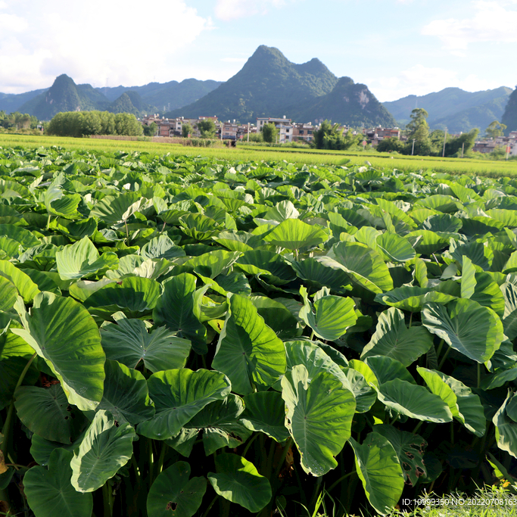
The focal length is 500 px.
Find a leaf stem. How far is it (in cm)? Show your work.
Position in the image: (12, 412)
Endpoints: (3, 456), (33, 353)
Size in pixels = sqrt((33 - 3)^2 + (456 - 353)^2) = 107 px
True size ≈ 44.4 cm
Distance from the camera = focal length * true size / size in pixels = 500 * 44.4 / 107 = 207.5 cm
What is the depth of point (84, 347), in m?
2.028
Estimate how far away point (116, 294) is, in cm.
206.0
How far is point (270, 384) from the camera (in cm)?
203.6
